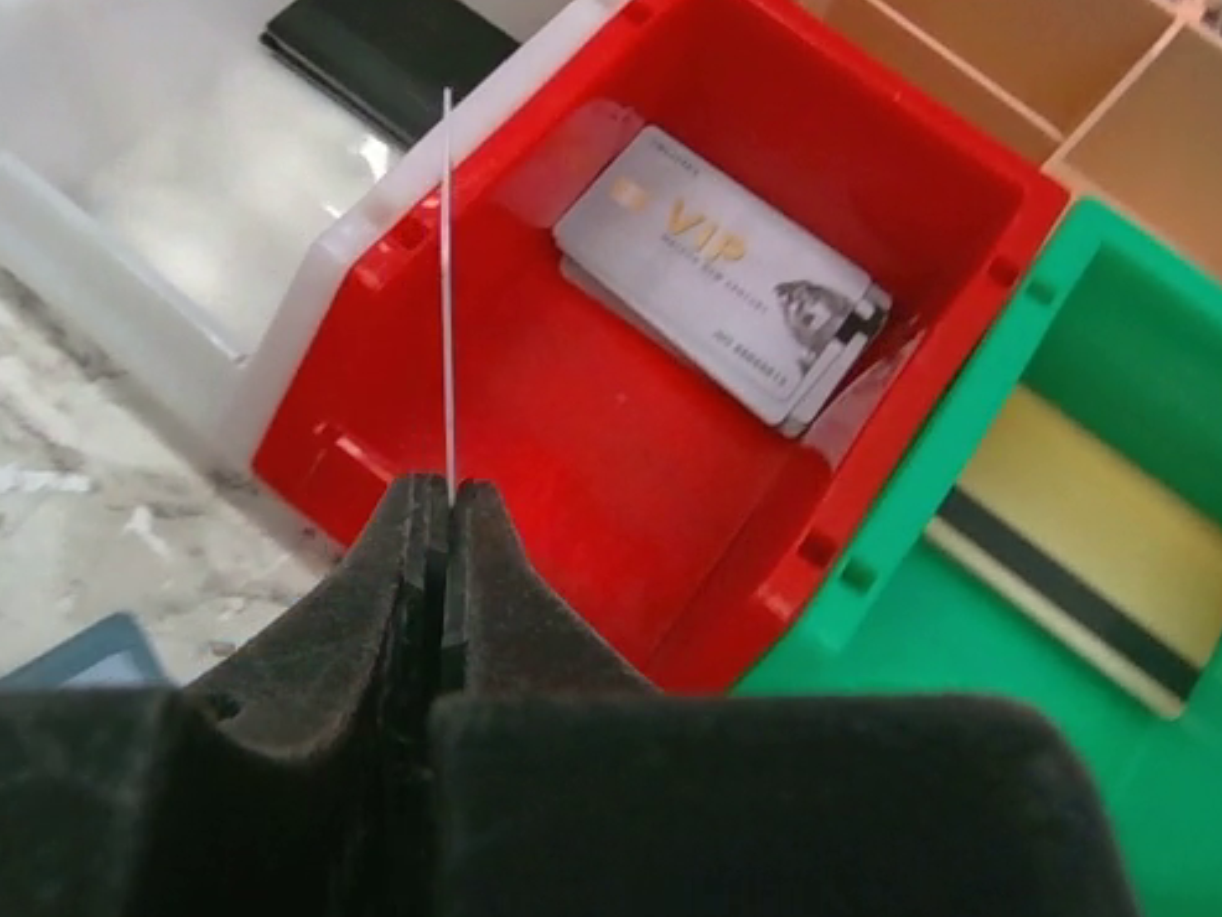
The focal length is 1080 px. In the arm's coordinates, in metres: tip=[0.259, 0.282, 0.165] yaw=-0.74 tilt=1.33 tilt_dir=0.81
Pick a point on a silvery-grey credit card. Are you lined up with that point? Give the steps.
Silvery-grey credit card: at (752, 296)
Spot straight below the gripper: (424, 685)
Gap right in the image ≈ 0.094 m
Gap up in the image ≈ 0.112 m
Image right, in the arm's axes = (cos(yaw), sin(yaw)) = (cos(-0.74), sin(-0.74)) = (0.738, -0.674)
Image up, in the arm's axes = (-sin(yaw), cos(yaw)) = (0.674, 0.738)
Move = gap right × image right + gap up × image up = 0.094 × (0.738, -0.674) + 0.112 × (0.674, 0.738) = (0.145, 0.019) m
Target = tip + move = (0.259, 0.282) + (0.145, 0.019) = (0.404, 0.301) m
Distance to move = √(0.145² + 0.019²) = 0.146 m
Lined up (within 0.02 m)? 0.146 ≥ 0.02, so no
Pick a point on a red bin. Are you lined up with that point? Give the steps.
Red bin: at (685, 514)
Spot straight below the gripper: (424, 685)
Gap right in the image ≈ 0.072 m
Gap up in the image ≈ 0.048 m
Image right, in the arm's axes = (cos(yaw), sin(yaw)) = (cos(-0.74), sin(-0.74)) = (0.738, -0.674)
Image up, in the arm's axes = (-sin(yaw), cos(yaw)) = (0.674, 0.738)
Move = gap right × image right + gap up × image up = 0.072 × (0.738, -0.674) + 0.048 × (0.674, 0.738) = (0.085, -0.013) m
Target = tip + move = (0.259, 0.282) + (0.085, -0.013) = (0.344, 0.269) m
Distance to move = √(0.085² + (-0.013)²) = 0.086 m
Lined up (within 0.02 m)? 0.086 ≥ 0.02, so no
